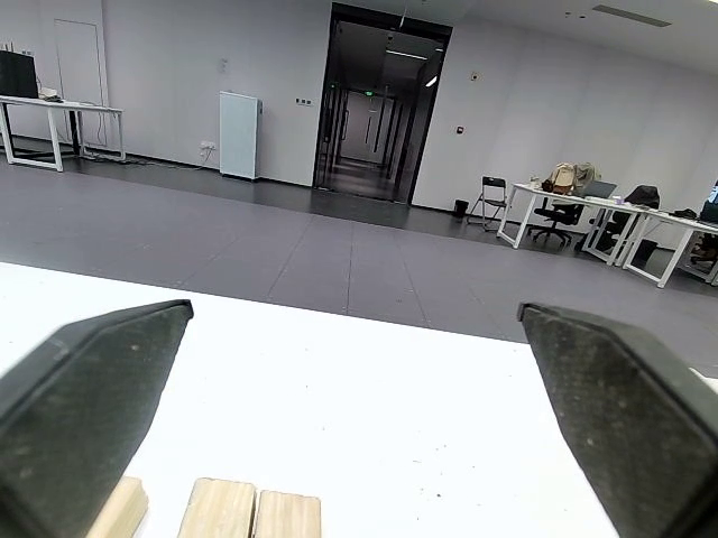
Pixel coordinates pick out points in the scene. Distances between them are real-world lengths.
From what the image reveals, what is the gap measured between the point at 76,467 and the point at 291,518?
17.8 centimetres

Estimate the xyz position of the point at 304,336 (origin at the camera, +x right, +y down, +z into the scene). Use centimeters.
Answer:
(-6.1, 5.7, 39.8)

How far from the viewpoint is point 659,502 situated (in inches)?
2.40

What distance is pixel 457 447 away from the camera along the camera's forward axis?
296 millimetres

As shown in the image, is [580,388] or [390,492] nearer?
[580,388]

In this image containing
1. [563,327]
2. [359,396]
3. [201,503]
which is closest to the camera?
[563,327]

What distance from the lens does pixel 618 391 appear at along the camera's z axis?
0.069 m

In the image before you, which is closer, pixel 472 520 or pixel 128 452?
pixel 128 452

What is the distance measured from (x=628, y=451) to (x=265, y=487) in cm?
23.1

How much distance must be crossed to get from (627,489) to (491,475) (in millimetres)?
244

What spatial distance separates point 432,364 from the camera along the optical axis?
0.395 m

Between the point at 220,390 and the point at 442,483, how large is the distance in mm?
204

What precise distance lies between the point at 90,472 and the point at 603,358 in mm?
108

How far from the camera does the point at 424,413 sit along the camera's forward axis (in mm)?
327

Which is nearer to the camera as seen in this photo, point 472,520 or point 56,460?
point 56,460

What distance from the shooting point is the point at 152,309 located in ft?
0.287

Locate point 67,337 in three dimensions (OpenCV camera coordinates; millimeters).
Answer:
(-57, 10, 68)

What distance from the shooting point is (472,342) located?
0.457 m

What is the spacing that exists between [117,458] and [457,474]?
262mm

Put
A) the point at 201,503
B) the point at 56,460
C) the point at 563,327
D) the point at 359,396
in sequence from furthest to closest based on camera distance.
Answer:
the point at 359,396 → the point at 201,503 → the point at 563,327 → the point at 56,460

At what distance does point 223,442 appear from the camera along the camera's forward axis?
26.6 cm

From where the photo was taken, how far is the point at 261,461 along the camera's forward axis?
0.835ft

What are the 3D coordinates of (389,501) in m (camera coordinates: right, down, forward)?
(0.023, 0.151, 0.242)
